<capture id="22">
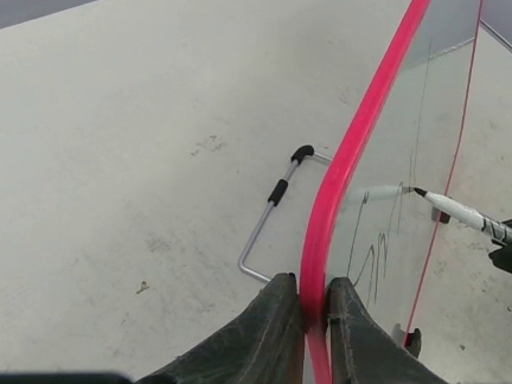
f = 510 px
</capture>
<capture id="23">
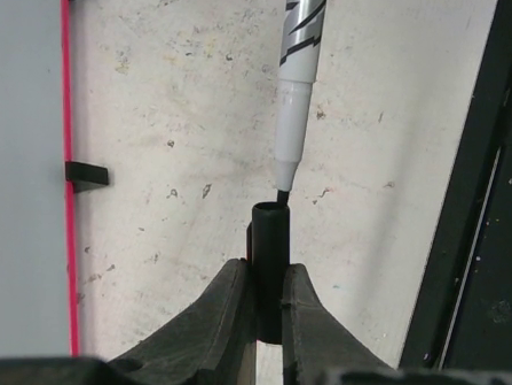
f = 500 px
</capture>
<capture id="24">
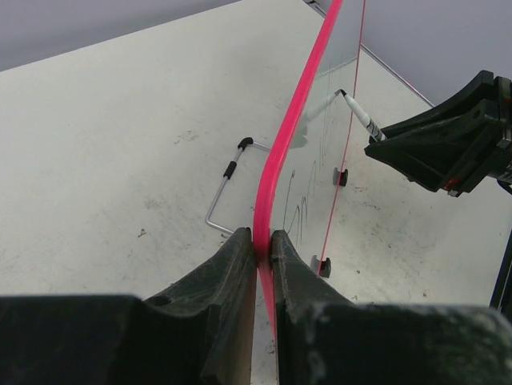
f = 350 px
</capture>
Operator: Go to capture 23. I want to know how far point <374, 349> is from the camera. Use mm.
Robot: 305 mm
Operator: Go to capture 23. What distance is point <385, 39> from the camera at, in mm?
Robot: 363 mm
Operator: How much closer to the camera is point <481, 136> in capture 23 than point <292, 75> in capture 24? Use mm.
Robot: 308 mm
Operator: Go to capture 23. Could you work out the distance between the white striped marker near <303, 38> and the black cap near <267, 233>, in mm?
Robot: 52 mm
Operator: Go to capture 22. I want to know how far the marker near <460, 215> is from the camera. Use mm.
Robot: 273 mm
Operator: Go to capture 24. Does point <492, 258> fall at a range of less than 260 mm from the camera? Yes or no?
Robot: no
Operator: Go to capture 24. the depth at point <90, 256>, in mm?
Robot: 369 mm
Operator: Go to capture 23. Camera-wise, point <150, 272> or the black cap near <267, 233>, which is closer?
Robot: the black cap near <267, 233>
